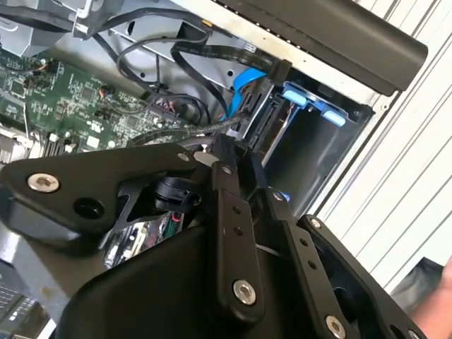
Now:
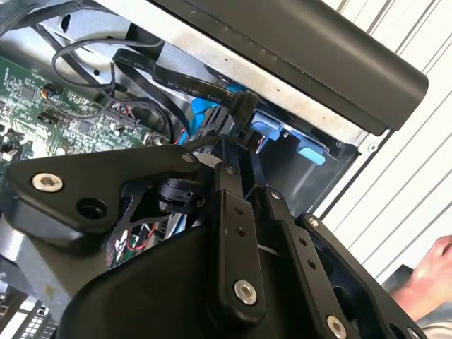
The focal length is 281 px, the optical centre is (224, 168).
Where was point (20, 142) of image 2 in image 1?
[79, 137]
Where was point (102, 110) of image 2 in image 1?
[147, 106]
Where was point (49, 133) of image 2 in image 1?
[102, 129]
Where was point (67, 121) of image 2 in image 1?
[117, 117]
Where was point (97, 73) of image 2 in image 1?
[143, 75]
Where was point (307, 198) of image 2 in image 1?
[331, 160]
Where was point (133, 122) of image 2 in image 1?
[173, 115]
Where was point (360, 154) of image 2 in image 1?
[374, 113]
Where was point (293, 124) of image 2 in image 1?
[317, 92]
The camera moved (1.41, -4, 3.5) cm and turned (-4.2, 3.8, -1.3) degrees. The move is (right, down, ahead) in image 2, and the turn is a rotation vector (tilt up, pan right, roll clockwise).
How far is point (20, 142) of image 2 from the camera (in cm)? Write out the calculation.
Same point in image 1: (79, 137)
Lens distortion: small
With the camera's turn undone = (79, 137) rotated by (4.2, -3.8, 1.3) degrees = (54, 111)
Disparity in x = 54 - 20 = 34 px
Pixels from centre = 54 - 224 = -170 px
Depth = (focal length · move right - pixels from centre · move ahead) / disparity = (281 · 1.41 - (-170) · 3.5) / 34 = (396.21 - (-595)) / 34 = 991.21 / 34 = 29.2 cm
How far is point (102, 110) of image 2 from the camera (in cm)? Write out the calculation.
Same point in image 1: (147, 106)
Lens distortion: small
With the camera's turn undone = (147, 106) rotated by (4.2, -3.8, 1.3) degrees = (127, 80)
Disparity in y = 80 - 110 = -30 px
Pixels from centre = 80 - 168 = -88 px
Depth = (focal length · move down - pixels from centre · move ahead) / disparity = (281 · (-4) - (-88) · 3.5) / (-30) = (-1124 - (-308)) / (-30) = -816 / (-30) = 27.2 cm
